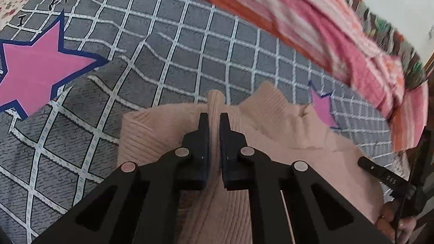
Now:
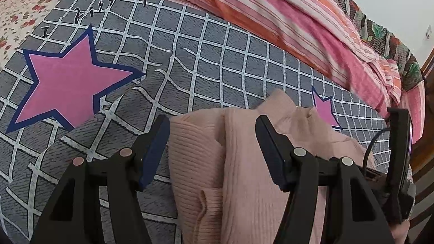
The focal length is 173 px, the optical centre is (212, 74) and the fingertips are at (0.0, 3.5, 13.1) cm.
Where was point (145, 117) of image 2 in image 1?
[99, 110]
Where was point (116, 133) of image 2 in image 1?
[64, 128]
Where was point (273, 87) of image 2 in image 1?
[262, 80]
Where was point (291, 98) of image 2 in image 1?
[283, 94]
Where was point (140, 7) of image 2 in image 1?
out of view
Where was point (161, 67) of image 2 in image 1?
[125, 53]
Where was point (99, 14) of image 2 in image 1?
out of view
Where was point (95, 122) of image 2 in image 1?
[41, 114]
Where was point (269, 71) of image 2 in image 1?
[259, 62]
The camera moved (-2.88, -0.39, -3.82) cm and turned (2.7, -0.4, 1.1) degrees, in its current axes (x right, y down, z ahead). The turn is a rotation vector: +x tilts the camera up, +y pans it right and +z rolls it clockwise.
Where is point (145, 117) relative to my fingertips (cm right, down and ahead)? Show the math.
Match in image 1: (99, 110)
Lens distortion: too large to triangulate
Estimated depth: about 16.1 cm
Right of the camera: about -6.8 cm
Down from the camera: about 4.3 cm
Offset = (right, down, depth) - fingertips = (-6.8, 4.3, 16.1) - (0.0, 3.5, 13.1) = (-6.8, 0.8, 3.0) cm
Between the fingers? no
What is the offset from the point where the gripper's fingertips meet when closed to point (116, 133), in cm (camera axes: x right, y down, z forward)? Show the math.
Match in image 1: (64, 128)
Lens distortion: too large to triangulate
Estimated depth: about 13.0 cm
Right of the camera: about -8.6 cm
Down from the camera: about 5.3 cm
Offset = (right, down, depth) - fingertips = (-8.6, 5.3, 13.0) - (0.0, 3.5, 13.1) = (-8.6, 1.8, -0.1) cm
Between the fingers? no
